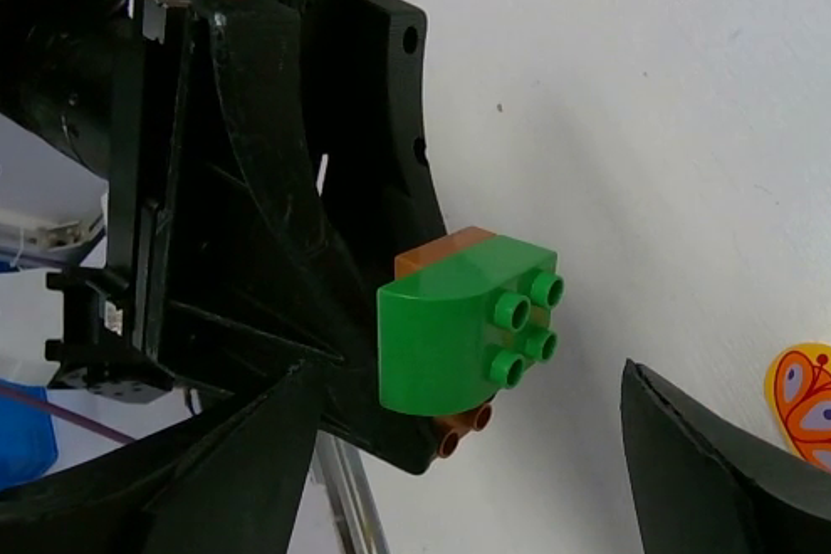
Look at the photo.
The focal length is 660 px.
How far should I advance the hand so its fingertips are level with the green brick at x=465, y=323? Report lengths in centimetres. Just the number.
0.8
